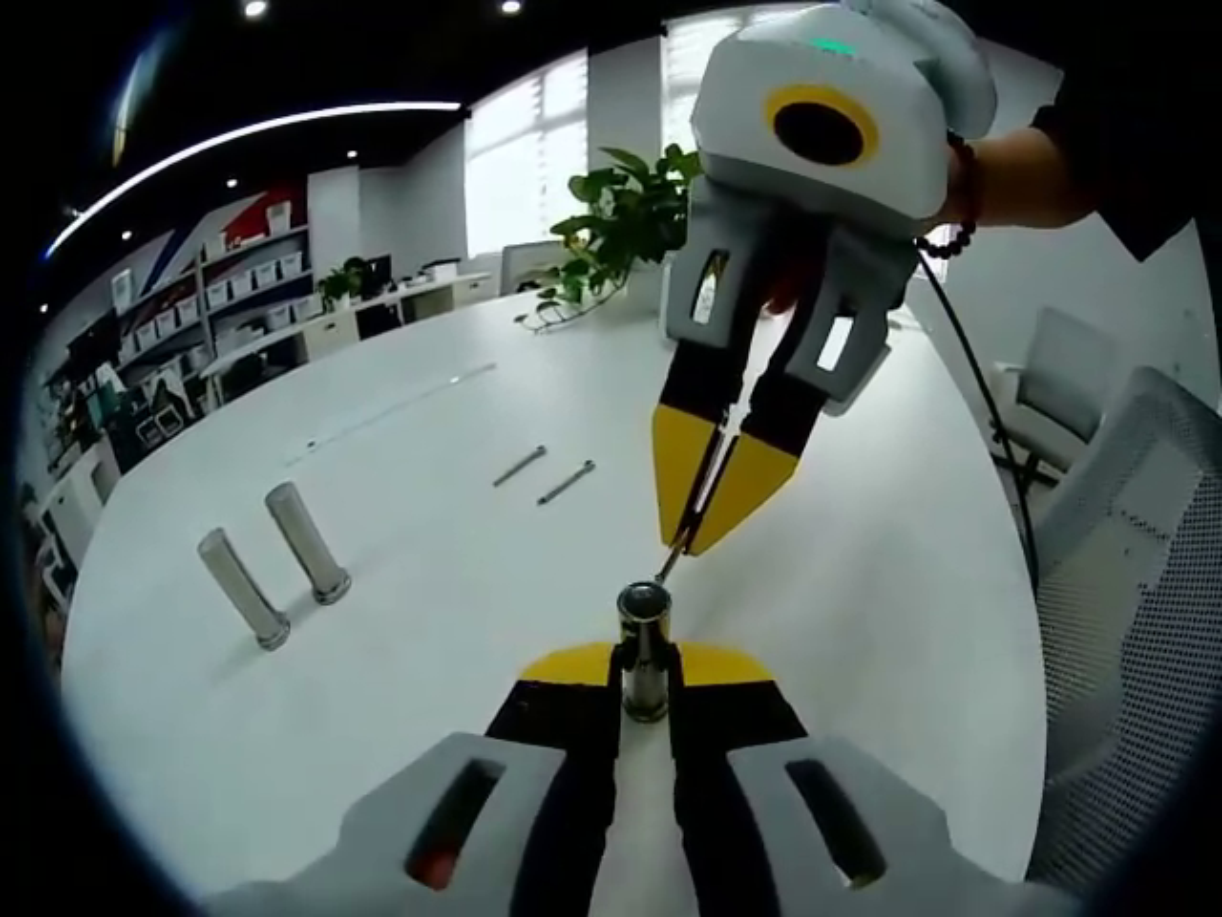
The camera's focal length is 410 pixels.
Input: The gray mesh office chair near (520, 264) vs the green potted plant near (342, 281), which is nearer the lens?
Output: gray mesh office chair
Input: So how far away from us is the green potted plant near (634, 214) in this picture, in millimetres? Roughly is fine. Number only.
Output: 640
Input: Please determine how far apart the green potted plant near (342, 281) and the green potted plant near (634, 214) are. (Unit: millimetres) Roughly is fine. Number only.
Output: 3044
